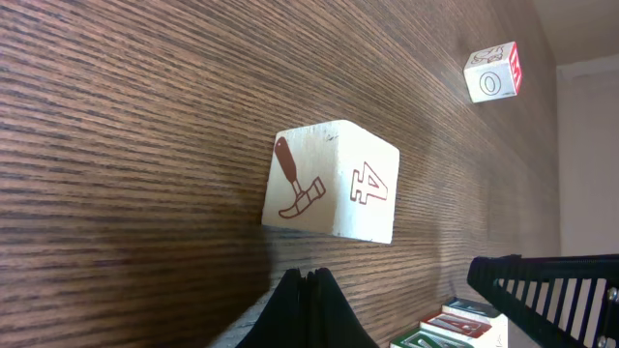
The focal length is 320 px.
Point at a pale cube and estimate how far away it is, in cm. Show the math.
Pixel: (493, 72)
Edge pixels: (488, 48), (498, 98)
Apparent span = sqrt((498 - 488)^2 + (98 - 48)^2) = 51 px
True span: about 3.7 cm
Depth = focal length * true span / apparent span = 320 * 3.7 / 51 = 23.2 cm
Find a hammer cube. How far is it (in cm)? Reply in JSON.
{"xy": [330, 197], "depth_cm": 8.0}
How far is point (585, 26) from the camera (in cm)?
51.8
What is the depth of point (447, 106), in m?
0.21
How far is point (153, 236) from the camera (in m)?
0.08
